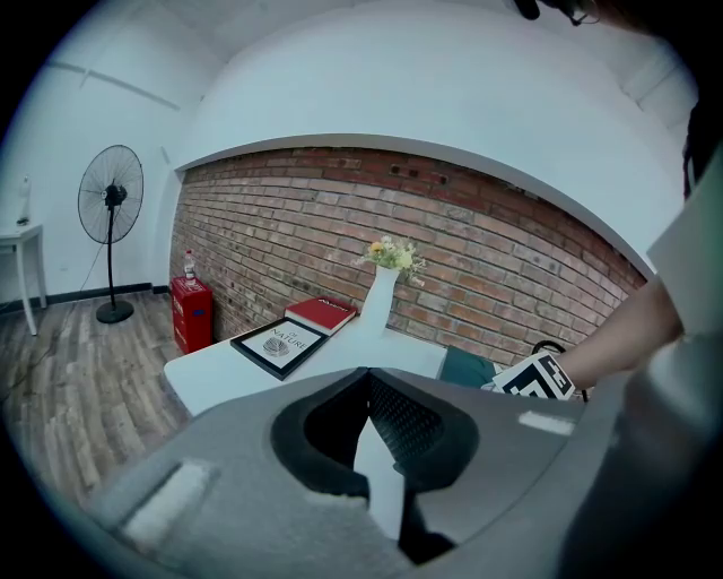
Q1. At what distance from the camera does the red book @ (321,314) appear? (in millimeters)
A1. 541

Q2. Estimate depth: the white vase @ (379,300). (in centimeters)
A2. 54.2

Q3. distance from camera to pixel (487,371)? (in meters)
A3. 0.366

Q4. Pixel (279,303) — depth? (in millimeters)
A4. 821

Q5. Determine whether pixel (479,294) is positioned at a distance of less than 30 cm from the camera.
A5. no

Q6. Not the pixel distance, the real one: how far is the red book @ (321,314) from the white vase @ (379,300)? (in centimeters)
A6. 19.3

